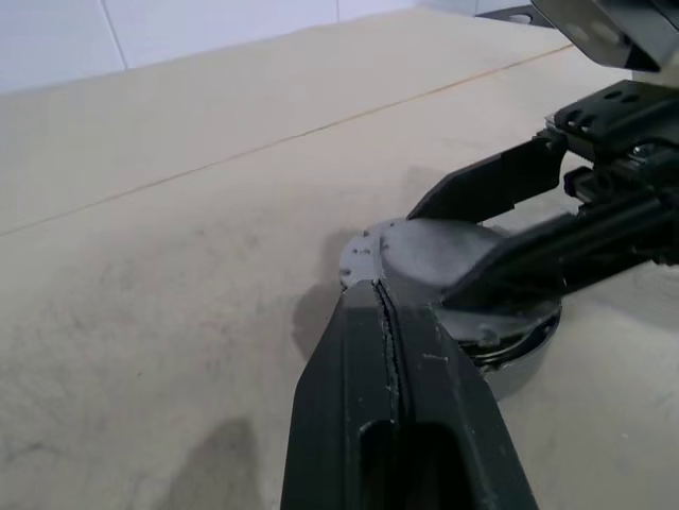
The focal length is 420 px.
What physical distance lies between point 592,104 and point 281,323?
6.44 inches

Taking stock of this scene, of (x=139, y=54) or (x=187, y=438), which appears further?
(x=139, y=54)

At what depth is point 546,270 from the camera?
5.18 inches

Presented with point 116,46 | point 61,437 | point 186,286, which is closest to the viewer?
point 61,437

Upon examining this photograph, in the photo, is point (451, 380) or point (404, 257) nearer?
point (451, 380)

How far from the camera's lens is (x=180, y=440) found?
0.559 feet

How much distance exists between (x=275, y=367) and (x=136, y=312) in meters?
0.090

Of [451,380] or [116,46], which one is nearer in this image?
[451,380]

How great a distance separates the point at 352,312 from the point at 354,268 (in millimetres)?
99

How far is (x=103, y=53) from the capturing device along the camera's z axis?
62.5cm

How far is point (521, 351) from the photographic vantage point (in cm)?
15.1

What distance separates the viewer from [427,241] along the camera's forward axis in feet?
0.592

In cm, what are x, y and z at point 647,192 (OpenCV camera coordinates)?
(9.0, -1.9, 12.4)

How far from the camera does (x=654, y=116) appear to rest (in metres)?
0.132

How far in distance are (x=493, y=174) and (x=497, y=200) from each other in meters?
0.012

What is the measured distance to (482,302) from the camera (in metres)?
0.141

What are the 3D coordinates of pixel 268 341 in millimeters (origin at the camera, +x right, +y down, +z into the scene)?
(-36, 42, 208)

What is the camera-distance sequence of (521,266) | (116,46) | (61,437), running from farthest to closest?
(116,46), (61,437), (521,266)

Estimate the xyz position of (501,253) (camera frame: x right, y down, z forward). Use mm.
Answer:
(50, -1, 134)

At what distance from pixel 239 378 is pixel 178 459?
4.1 cm

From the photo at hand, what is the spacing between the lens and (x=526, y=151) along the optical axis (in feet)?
0.579

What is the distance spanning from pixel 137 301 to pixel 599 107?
23.7 cm

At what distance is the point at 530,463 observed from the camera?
0.158m
